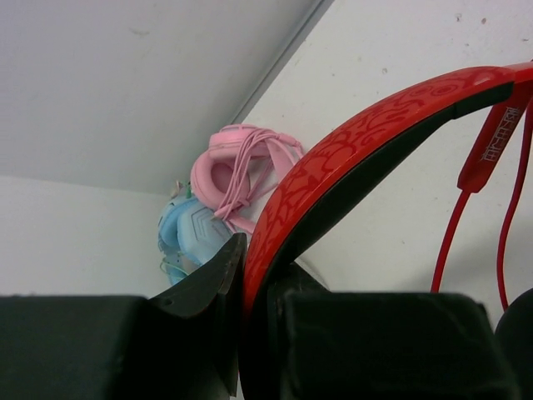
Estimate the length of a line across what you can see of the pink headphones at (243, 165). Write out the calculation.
Actual size ≈ 15.2 cm
Endpoints: (215, 209), (267, 129)
Size in pixels = sqrt((267 - 215)^2 + (209 - 129)^2) = 95 px
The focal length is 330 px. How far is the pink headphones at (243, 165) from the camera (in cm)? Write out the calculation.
Distance from the camera = focal length * actual size / size in pixels = 330 * 15.2 / 95 = 52.8 cm
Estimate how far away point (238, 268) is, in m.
0.10
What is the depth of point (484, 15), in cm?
32.4
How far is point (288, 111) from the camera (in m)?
0.52
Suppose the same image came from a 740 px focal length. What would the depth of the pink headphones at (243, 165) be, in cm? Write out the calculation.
Distance from the camera = focal length * actual size / size in pixels = 740 * 15.2 / 95 = 118.4 cm
